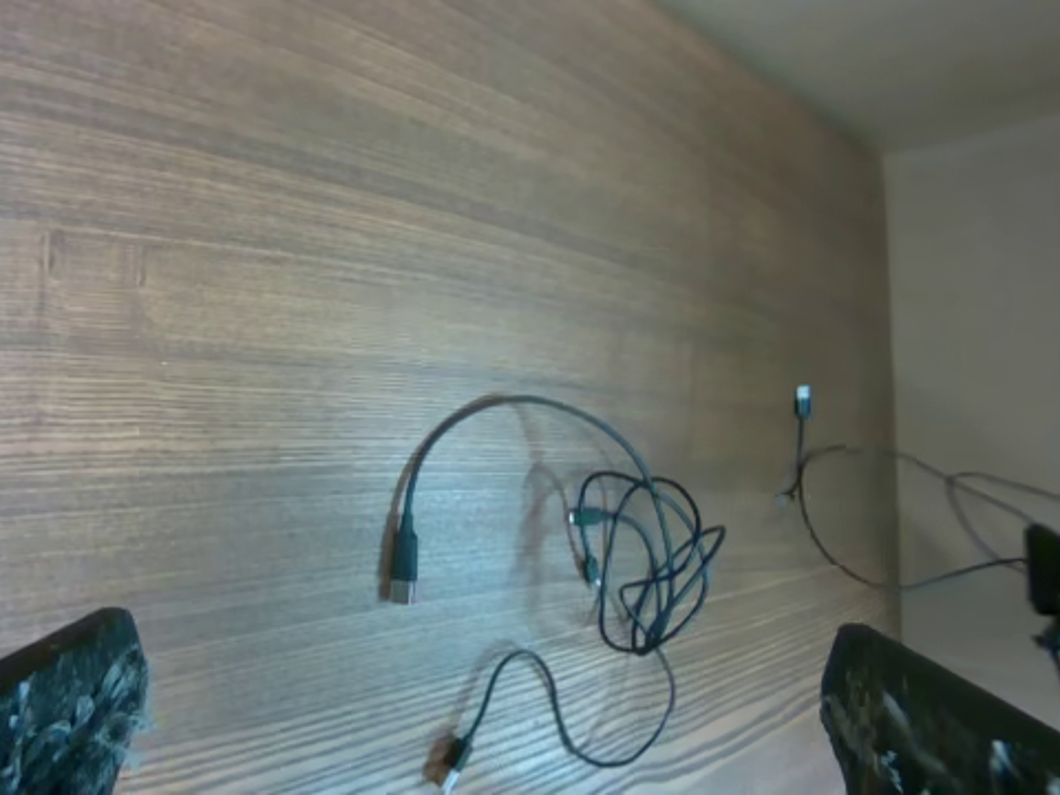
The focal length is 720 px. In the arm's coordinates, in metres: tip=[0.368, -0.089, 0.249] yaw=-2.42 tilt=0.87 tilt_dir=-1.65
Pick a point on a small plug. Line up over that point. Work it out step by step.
Small plug: pixel (407, 542)
Spot straight below the gripper: (74, 529)
Error right in the image: about 0.166 m
Error up in the image: about -0.013 m
Image right, in the arm's axes = (cos(yaw), sin(yaw)) = (cos(-2.42), sin(-2.42)) = (-0.751, -0.661)
Image up, in the arm's axes = (-sin(yaw), cos(yaw)) = (0.661, -0.751)
Move = error right * image right + error up * image up = 0.166 * (-0.751, -0.661) + (-0.013) * (0.661, -0.751) = (-0.133, -0.100) m
New position = tip + move = (0.368, -0.089) + (-0.133, -0.100) = (0.235, -0.189) m
Length of the move = sqrt((-0.133)^2 + (-0.100)^2) = 0.166 m
Lined up already (within 0.02 m)? 0.166 >= 0.02, so no
